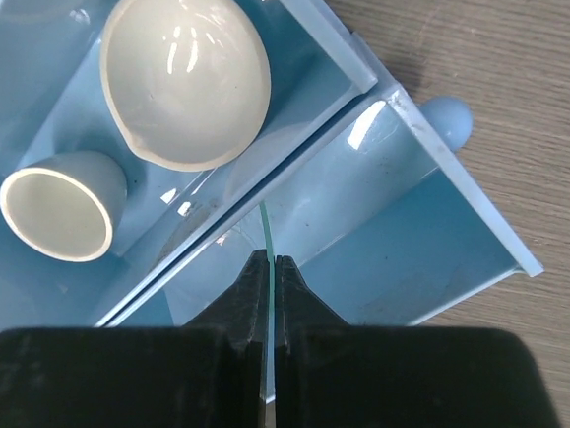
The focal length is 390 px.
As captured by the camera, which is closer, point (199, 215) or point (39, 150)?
point (199, 215)

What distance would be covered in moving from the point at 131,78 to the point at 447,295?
0.14 metres

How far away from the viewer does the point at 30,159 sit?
0.598 feet

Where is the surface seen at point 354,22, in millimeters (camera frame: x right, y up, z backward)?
(27, 74, -149)

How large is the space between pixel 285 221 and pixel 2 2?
0.14 meters

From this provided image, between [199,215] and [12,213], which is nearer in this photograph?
[199,215]

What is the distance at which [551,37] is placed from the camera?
0.15 metres

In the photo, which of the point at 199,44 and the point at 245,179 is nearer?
the point at 245,179

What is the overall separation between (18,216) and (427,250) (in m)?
0.17

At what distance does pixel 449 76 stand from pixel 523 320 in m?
0.15

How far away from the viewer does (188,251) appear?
0.12m

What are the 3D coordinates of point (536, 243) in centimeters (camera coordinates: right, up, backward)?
(12.8, -1.5, -19.6)

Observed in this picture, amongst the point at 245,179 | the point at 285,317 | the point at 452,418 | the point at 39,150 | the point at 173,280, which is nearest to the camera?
the point at 452,418

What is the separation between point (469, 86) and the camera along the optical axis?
0.520 feet

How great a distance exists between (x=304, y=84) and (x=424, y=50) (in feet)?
0.18

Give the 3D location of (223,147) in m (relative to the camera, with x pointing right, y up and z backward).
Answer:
(-0.022, 0.024, -0.141)

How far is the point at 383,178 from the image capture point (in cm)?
17.9

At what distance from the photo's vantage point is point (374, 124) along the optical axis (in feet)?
0.54

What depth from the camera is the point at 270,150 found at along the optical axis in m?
0.11

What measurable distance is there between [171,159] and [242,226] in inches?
2.34

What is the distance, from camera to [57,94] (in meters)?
0.16

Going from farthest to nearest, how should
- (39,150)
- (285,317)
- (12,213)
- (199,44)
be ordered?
1. (39,150)
2. (12,213)
3. (199,44)
4. (285,317)

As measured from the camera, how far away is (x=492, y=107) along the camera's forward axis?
0.16 meters
